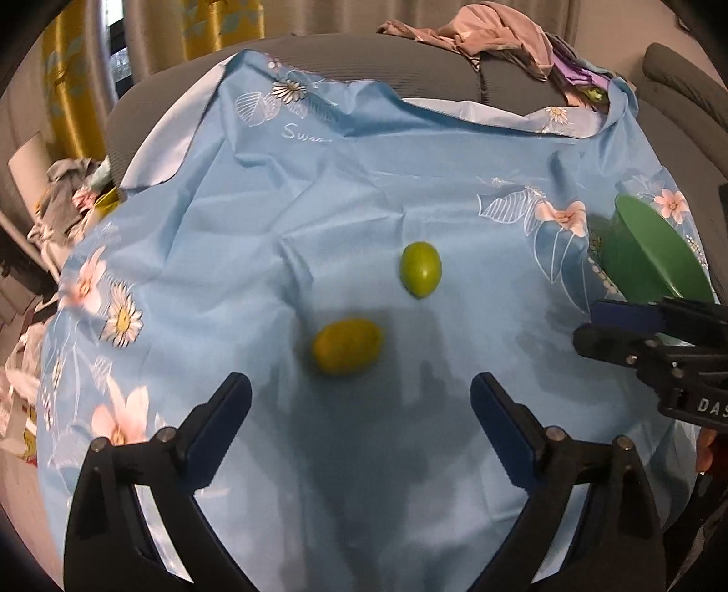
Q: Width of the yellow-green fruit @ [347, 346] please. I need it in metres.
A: Approximately 0.044 m.
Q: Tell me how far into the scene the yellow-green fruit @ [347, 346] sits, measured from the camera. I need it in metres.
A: Approximately 0.161 m.
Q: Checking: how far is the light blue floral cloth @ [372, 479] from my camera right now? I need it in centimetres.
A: Approximately 13.6 cm.
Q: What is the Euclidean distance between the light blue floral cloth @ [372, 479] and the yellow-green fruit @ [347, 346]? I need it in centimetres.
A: Approximately 8.2 cm.
